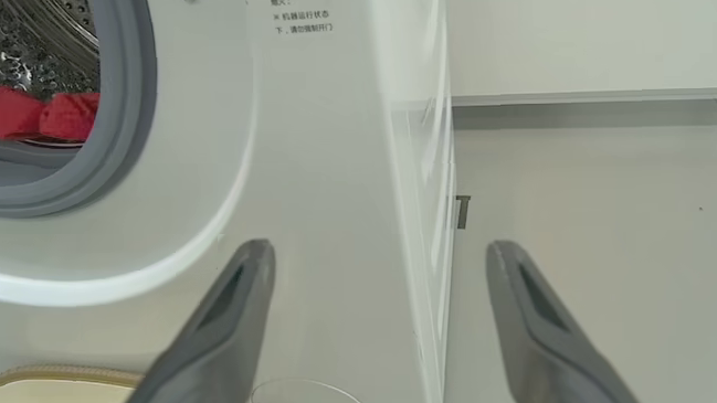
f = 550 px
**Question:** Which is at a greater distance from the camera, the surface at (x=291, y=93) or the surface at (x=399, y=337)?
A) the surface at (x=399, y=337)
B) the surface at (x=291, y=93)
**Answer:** A)

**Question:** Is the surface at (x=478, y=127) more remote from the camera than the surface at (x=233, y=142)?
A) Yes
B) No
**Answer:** A)

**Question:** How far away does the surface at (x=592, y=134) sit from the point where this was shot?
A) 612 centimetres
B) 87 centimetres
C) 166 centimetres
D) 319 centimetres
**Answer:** B)

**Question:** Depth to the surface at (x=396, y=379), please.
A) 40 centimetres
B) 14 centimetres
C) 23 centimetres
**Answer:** A)

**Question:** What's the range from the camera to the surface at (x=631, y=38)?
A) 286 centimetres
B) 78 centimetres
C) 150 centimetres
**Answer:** B)

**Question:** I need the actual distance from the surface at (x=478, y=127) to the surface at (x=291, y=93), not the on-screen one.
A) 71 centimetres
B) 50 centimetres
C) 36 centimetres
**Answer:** A)

